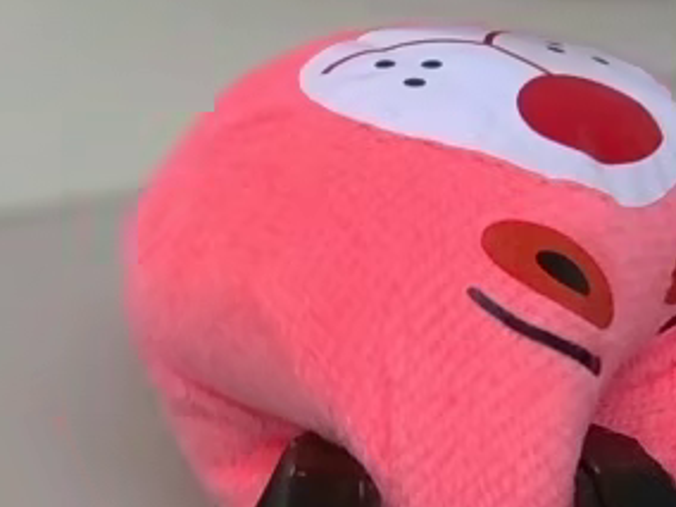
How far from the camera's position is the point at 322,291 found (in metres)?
0.085

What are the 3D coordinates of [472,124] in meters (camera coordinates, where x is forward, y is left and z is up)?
(0.097, -0.014, 0.013)

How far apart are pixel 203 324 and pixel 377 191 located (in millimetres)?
21

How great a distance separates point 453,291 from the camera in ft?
0.274

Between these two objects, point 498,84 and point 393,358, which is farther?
point 498,84

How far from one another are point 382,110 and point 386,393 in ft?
0.113

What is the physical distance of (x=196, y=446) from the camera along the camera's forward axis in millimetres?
103

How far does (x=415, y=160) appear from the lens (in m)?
0.093

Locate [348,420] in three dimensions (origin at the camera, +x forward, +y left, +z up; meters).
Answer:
(0.078, -0.001, -0.014)

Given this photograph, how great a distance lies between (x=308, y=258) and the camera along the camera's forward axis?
88mm

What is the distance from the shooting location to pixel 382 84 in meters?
0.106

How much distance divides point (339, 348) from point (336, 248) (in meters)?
0.011

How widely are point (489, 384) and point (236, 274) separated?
1.08 inches

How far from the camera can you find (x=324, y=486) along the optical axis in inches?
2.85

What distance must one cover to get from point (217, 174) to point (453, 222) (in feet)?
0.092

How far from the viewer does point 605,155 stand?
0.099 meters

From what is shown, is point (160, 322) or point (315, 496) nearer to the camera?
point (315, 496)

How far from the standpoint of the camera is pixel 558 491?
0.245ft

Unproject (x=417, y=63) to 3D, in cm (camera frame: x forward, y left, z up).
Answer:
(11.0, -0.9, 2.1)
